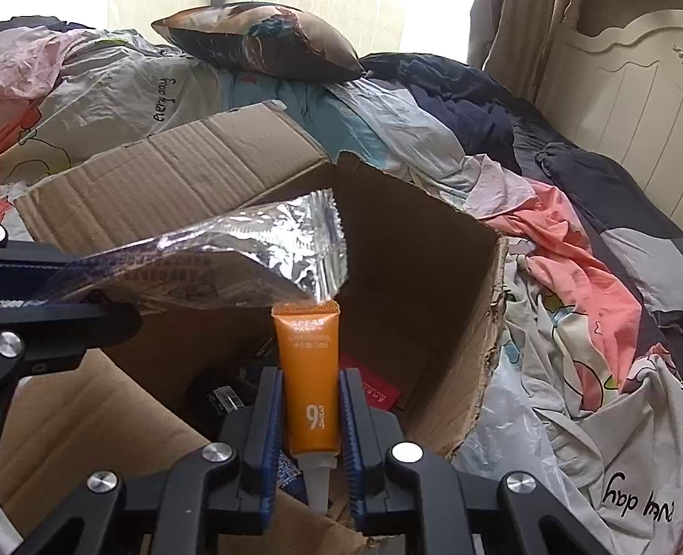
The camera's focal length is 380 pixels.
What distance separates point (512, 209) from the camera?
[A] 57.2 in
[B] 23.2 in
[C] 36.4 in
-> [B] 23.2 in
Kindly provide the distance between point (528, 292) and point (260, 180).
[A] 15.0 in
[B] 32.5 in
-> [A] 15.0 in
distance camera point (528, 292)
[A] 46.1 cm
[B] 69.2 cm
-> [A] 46.1 cm
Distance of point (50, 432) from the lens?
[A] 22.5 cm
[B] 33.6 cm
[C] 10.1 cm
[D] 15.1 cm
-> [C] 10.1 cm
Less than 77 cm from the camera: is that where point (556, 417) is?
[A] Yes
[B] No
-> [A] Yes
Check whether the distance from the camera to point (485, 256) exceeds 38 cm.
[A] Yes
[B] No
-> [B] No
